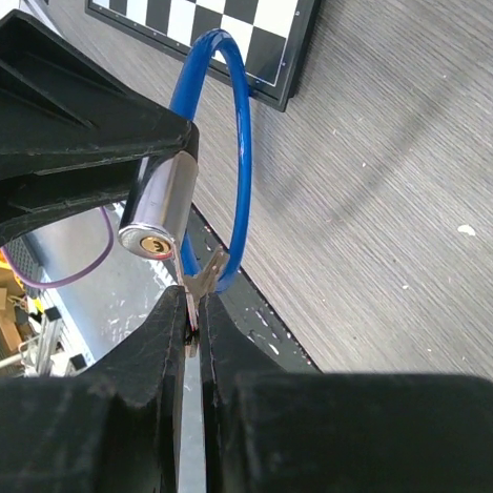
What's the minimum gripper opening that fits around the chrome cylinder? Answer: Around 0.9 in
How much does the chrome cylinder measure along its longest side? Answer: Around 1.6 in
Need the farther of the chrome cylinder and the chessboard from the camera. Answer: The chessboard
